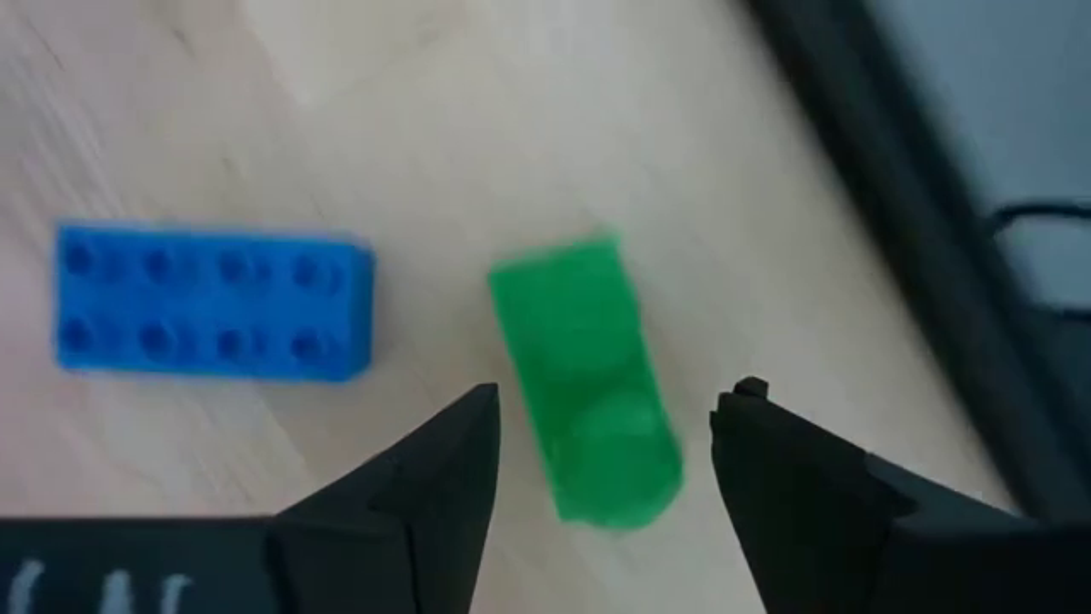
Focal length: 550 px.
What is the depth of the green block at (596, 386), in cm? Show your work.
True size ≈ 3.3 cm
Edge pixels: (527, 407), (653, 370)
Size in the image = √((653 − 527)² + (407 − 370)²) = 131 px
Depth = focal length × true size ÷ size in the image = 550 × 3.3 ÷ 131 = 13.9 cm
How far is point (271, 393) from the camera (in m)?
0.140
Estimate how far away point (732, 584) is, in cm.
14.6
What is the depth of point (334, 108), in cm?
13.9
